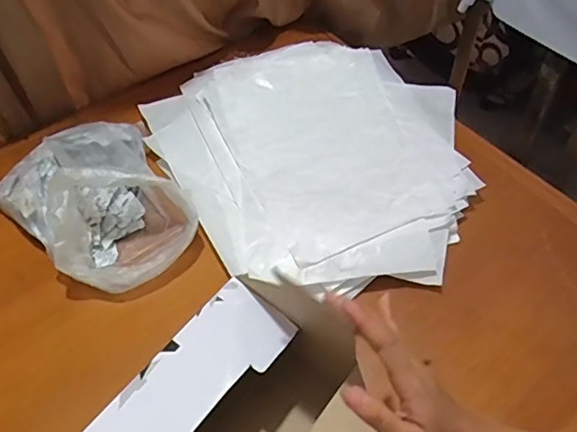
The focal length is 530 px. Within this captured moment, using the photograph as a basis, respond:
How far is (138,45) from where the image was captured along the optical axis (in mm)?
770

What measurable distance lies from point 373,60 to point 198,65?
0.29m

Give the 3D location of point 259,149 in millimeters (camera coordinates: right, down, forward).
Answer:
(-39, -90, 707)

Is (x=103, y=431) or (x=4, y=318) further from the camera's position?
(x=4, y=318)

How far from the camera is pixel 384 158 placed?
683 millimetres

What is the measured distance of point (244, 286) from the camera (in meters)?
0.50

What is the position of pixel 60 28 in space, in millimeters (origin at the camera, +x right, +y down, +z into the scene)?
(-308, -254, 715)

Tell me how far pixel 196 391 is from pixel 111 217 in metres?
0.29

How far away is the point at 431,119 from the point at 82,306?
0.51 meters

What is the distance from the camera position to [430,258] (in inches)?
23.61

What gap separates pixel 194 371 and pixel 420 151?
0.41 metres

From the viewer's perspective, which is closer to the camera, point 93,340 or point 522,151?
point 93,340

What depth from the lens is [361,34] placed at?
3.280ft

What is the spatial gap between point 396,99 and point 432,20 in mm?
338

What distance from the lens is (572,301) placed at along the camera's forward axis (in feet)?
2.00

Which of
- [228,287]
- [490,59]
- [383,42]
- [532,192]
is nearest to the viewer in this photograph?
[228,287]

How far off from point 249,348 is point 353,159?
313 mm

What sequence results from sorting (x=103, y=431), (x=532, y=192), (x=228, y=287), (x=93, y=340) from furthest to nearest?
(x=532, y=192) > (x=93, y=340) > (x=228, y=287) > (x=103, y=431)

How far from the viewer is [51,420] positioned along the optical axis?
1.792ft

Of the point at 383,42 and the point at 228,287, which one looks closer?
the point at 228,287

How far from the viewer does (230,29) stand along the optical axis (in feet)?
2.97

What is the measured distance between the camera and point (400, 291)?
58.7 cm

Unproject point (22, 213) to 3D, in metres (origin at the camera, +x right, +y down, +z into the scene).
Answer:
(-0.327, -0.003, 0.651)
